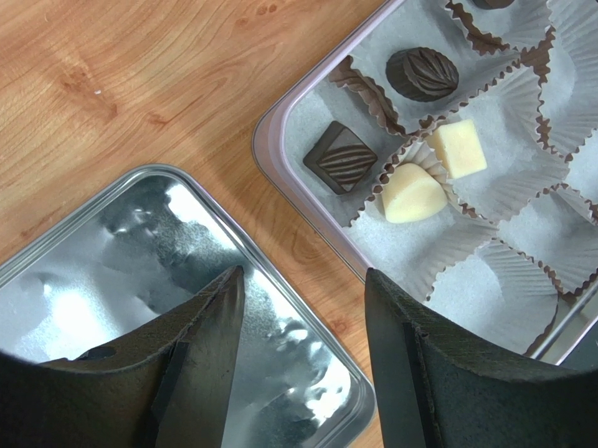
Pixel (x=171, y=191) lies at roughly 19.0 centimetres from the camera.
From the viewpoint of this photo, pixel (x=532, y=340) is 21.2 centimetres away.
Relative to the camera, pixel (x=384, y=345) sits at a depth of 11.0 centimetres.
